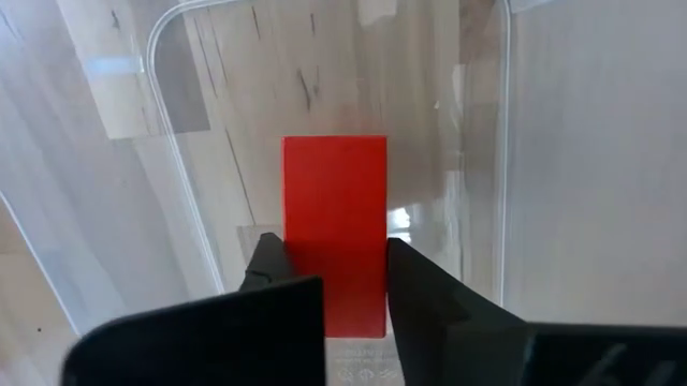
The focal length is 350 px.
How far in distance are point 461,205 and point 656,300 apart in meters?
0.087

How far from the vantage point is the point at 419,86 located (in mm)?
114

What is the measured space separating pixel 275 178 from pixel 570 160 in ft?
0.344

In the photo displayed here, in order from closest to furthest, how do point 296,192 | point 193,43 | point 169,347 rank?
point 169,347
point 296,192
point 193,43

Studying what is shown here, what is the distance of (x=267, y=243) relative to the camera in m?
0.096

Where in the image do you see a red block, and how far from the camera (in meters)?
(334,214), 0.096 meters

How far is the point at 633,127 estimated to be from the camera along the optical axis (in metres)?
0.112

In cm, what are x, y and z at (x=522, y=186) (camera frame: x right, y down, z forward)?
(6.3, -0.4, 12.3)

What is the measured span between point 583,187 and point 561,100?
32mm

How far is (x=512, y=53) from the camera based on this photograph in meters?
0.108

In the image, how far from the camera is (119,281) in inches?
6.27

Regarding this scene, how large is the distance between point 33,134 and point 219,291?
9.6 cm

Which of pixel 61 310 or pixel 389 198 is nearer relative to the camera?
pixel 389 198

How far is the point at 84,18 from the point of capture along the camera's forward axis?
117mm

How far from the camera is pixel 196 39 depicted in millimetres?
116

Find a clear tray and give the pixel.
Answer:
(484,161)

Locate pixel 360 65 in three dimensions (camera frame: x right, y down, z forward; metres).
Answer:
(0.005, -0.043, 0.114)

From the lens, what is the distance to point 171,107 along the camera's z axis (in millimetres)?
126

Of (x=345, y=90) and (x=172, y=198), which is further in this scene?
(x=172, y=198)
